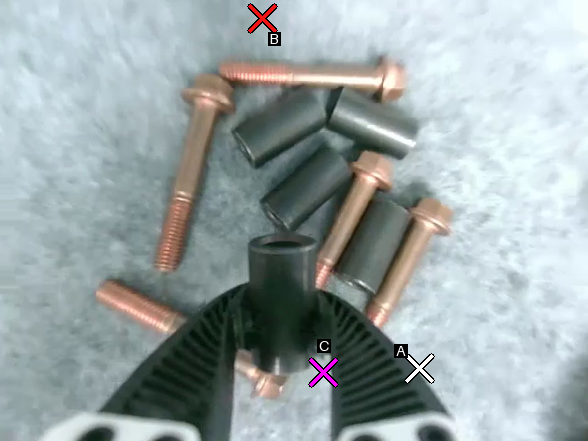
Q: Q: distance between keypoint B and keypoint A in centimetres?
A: 15.3 centimeters.
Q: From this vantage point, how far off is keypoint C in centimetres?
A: 15.4 centimeters.
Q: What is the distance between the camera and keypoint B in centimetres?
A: 17.1 centimeters.
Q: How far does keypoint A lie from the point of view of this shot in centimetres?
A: 15.9 centimeters.
